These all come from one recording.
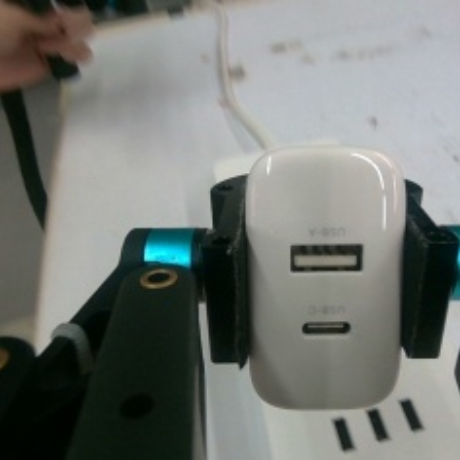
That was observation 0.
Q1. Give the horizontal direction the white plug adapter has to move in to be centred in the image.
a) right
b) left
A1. b

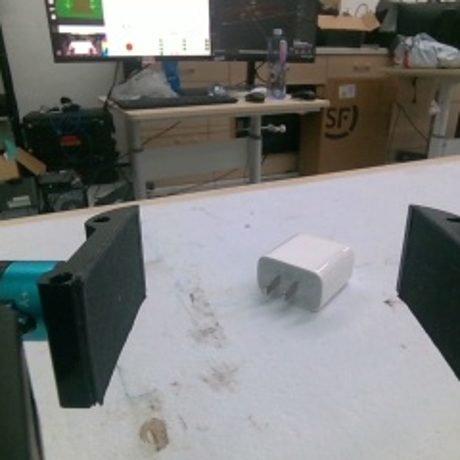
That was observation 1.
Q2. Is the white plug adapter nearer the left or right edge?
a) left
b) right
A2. b

